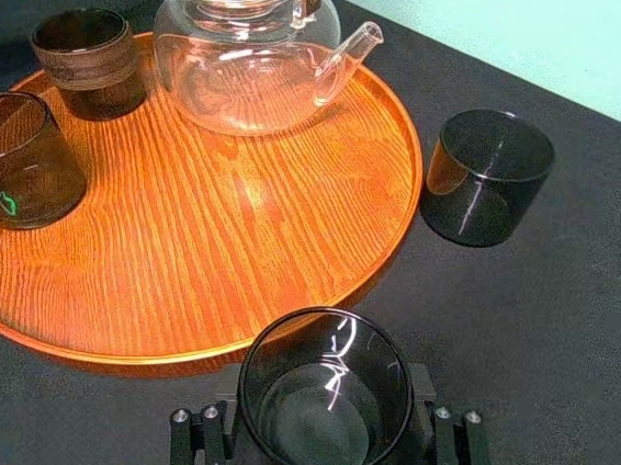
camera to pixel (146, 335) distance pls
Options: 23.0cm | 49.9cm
23.0cm
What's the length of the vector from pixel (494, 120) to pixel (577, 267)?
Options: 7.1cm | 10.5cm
10.5cm
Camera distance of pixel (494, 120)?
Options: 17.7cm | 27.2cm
27.2cm
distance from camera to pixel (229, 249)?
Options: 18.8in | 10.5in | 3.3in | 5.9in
10.5in
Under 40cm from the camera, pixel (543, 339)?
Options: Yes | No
Yes
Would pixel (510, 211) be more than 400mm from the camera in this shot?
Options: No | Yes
No
